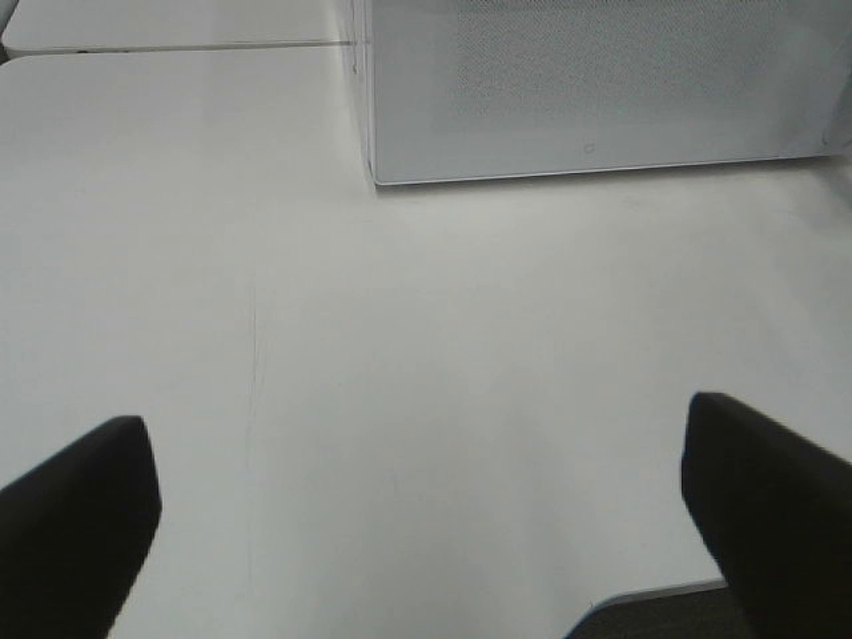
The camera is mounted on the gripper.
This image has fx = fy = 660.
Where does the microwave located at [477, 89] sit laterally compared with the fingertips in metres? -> 0.043 right
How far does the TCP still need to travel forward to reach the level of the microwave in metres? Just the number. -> 0.376
